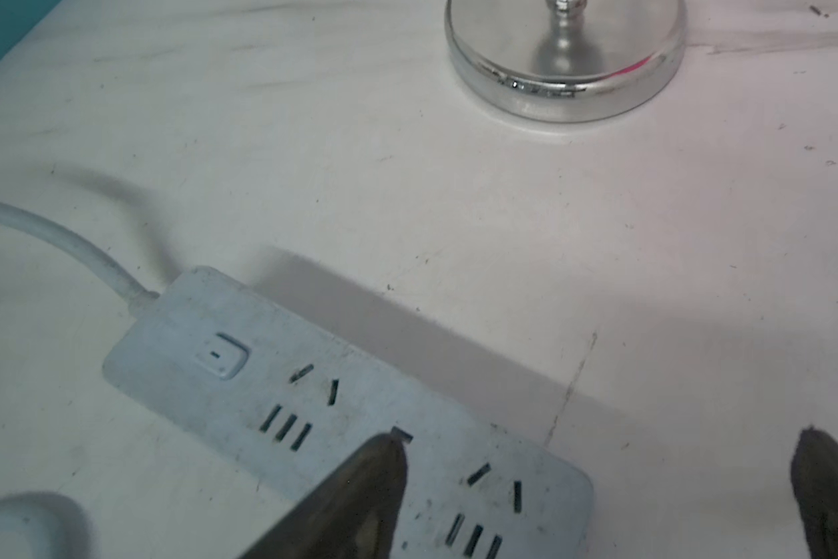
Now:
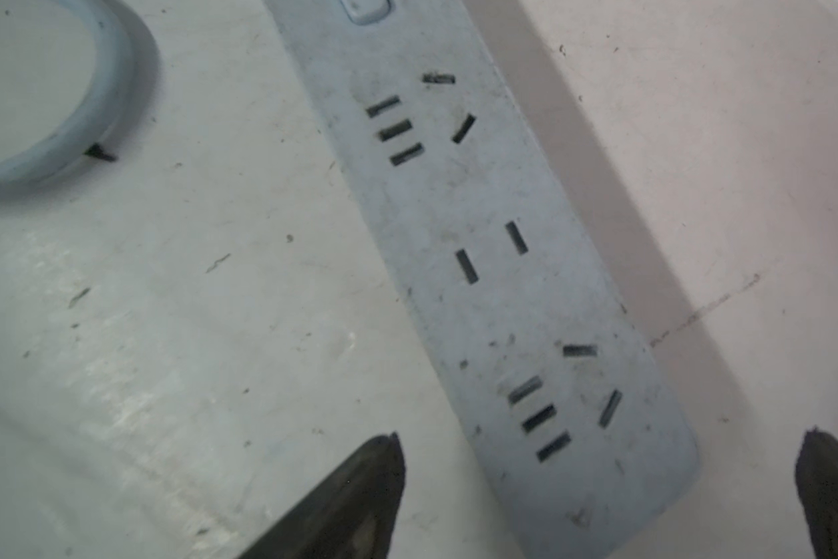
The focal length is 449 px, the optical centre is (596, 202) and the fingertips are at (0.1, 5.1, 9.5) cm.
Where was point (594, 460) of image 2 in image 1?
[523, 538]
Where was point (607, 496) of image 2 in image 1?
[544, 555]
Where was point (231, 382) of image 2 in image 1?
out of view
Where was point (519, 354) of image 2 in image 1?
[439, 509]
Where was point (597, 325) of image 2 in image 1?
[482, 449]
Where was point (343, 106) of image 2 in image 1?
[242, 438]
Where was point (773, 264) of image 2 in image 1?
[601, 319]
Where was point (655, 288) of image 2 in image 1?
[533, 393]
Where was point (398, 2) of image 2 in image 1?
[251, 345]
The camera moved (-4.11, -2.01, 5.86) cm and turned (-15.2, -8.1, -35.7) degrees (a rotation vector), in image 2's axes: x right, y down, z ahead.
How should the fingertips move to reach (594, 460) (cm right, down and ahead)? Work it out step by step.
Same point in image 1: (523, 538)
Lens distortion: small
Without the rotation = (523, 538) rotated by (15.2, 8.1, 35.7) degrees = (468, 310)
Disparity in y = 310 − 460 = -150 px
Pixels from centre = 310 − 202 = 108 px
Depth = (focal length × move down − pixels from centre × move ahead) / disparity = (449 × (-2.01) − 108 × 5.86) / (-150) = (-902.49 − 632.88) / (-150) = -1535.37 / (-150) = 10.2 cm
Right of the camera ≈ 0.0 cm
Down from the camera ≈ 5.4 cm
From the fingertips = (right, down, depth) − fingertips = (0.0, 5.4, 10.2) − (0.1, 5.1, 9.5) = (-0.1, 0.3, 0.7) cm
Between the fingers? yes
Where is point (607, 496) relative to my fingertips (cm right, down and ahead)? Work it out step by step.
Same point in image 1: (544, 555)
Lens distortion: small
Without the rotation = (544, 555) rotated by (15.2, 8.1, 35.7) degrees = (475, 331)
Disparity in y = 331 − 496 = -165 px
Pixels from centre = 331 − 202 = 129 px
Depth = (focal length × move down − pixels from centre × move ahead) / disparity = (449 × (-2.01) − 129 × 5.86) / (-165) = (-902.49 − 755.94) / (-165) = -1658.43 / (-165) = 10.1 cm
Right of the camera ≈ 0.3 cm
Down from the camera ≈ 6.2 cm
From the fingertips = (right, down, depth) − fingertips = (0.3, 6.2, 10.1) − (0.1, 5.1, 9.5) = (0.2, 1.1, 0.6) cm
Between the fingers? maybe
